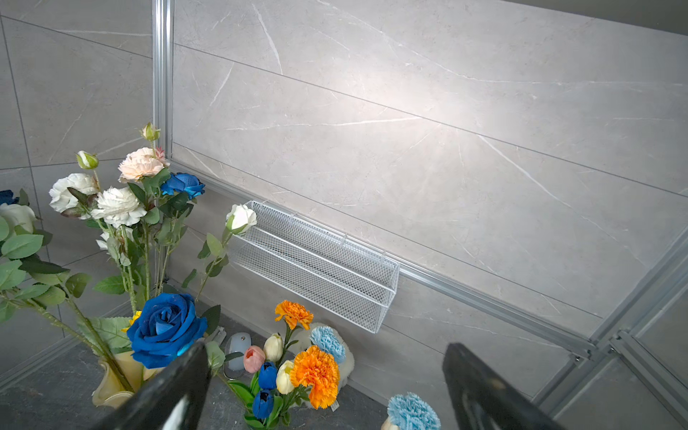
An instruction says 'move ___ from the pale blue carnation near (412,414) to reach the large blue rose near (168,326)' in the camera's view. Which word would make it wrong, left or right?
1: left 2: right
2
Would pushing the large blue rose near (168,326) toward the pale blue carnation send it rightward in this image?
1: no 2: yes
2
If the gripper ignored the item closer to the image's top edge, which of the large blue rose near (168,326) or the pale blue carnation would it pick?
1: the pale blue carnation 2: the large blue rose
1
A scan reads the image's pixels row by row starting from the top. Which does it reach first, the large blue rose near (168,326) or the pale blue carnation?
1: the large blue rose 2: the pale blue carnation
1
